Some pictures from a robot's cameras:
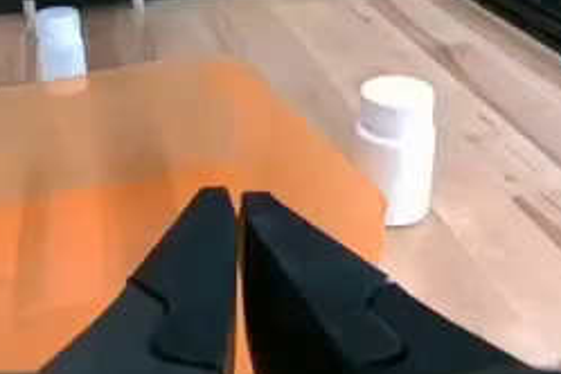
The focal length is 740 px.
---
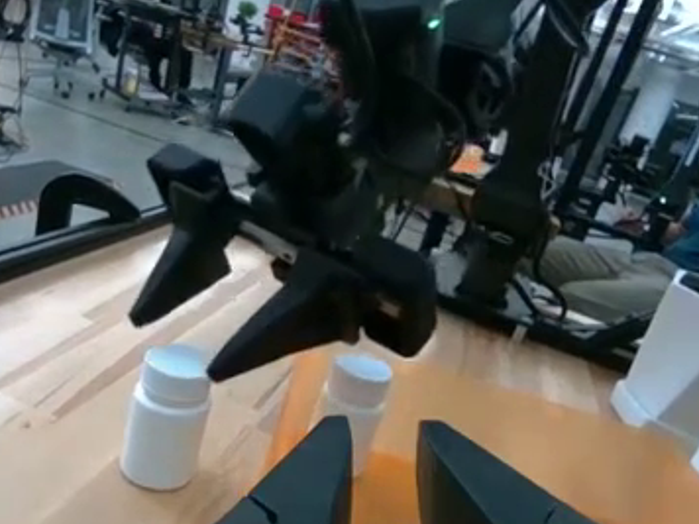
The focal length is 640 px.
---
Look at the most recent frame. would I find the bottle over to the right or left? Left
